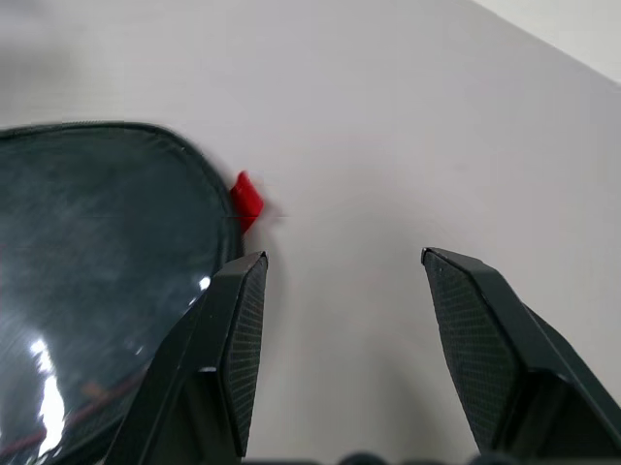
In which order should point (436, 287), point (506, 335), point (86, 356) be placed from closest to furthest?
point (506, 335) < point (436, 287) < point (86, 356)

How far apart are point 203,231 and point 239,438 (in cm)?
11.6

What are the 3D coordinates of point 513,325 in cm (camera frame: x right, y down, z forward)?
(3.6, 1.6, 6.5)

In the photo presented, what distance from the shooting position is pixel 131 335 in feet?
0.478

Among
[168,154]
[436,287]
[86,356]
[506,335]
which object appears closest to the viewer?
[506,335]

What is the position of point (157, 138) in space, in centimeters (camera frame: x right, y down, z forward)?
(-7.9, -5.1, 20.5)

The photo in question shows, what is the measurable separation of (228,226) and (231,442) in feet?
0.383

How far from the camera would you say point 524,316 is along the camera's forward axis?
0.067 metres

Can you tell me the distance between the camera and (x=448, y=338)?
0.289 ft

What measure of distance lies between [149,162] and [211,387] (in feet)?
0.526

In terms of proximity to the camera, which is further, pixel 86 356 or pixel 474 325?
pixel 86 356

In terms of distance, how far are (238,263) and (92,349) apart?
3.46 inches

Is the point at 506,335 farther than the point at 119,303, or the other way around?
the point at 119,303

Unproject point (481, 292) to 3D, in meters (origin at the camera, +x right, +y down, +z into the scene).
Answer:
(0.033, 0.011, 0.072)

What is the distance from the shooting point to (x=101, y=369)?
0.137 meters

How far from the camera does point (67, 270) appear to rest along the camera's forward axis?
158 millimetres

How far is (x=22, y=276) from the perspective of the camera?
153 mm

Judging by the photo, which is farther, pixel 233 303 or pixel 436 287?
pixel 436 287

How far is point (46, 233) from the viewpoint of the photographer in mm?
166

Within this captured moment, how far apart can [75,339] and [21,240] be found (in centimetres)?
5.4

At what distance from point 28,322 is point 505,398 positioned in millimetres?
160

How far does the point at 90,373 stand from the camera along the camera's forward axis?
0.445 feet

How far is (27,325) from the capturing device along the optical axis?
0.142 m
